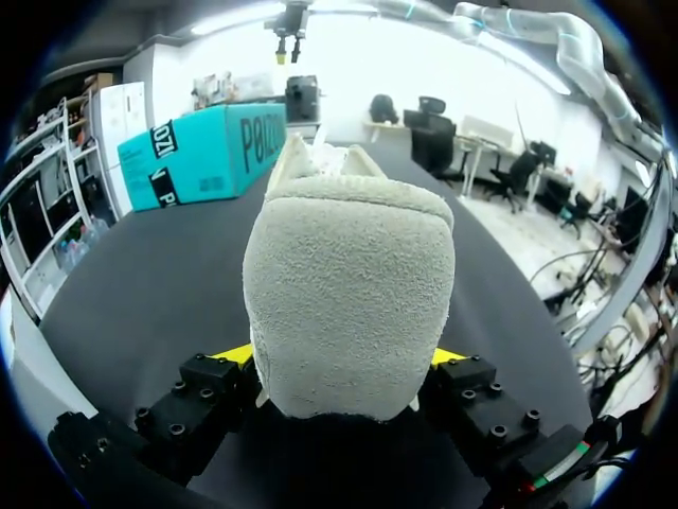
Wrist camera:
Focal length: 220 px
(1) distance camera the point at (234, 256)
Solution: The camera is separated from the point at (234, 256) by 21.3 centimeters.
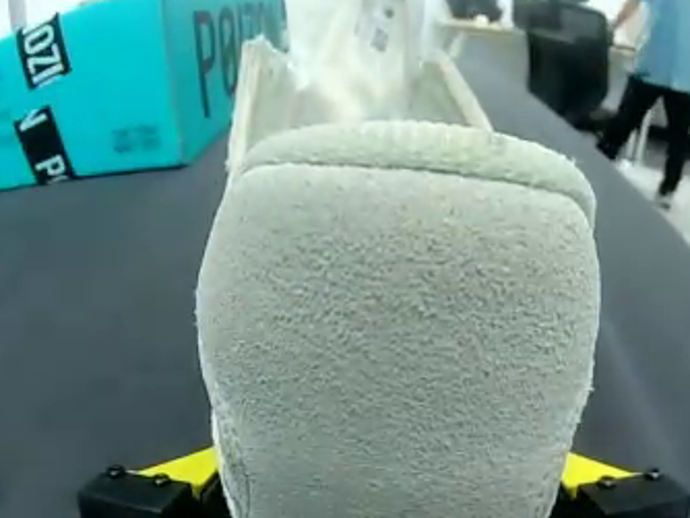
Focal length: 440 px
(2) distance camera the point at (288, 197)
Solution: The camera is separated from the point at (288, 197) by 5.7 centimeters.
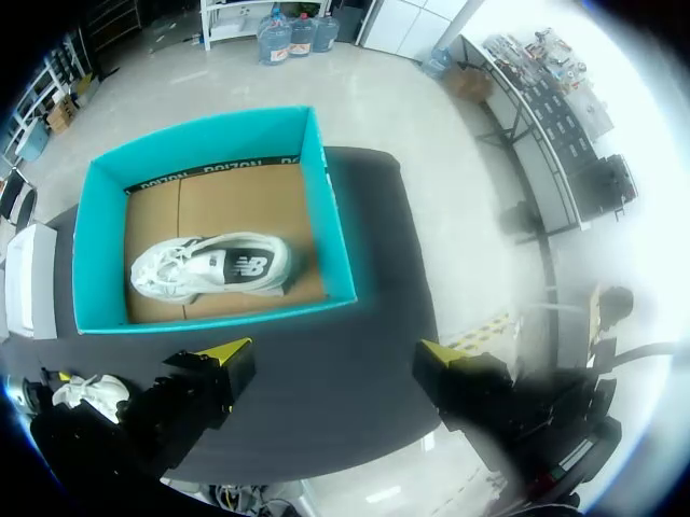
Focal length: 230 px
(3) distance camera the point at (447, 302)
Solution: The camera is separated from the point at (447, 302) by 134.1 centimeters.
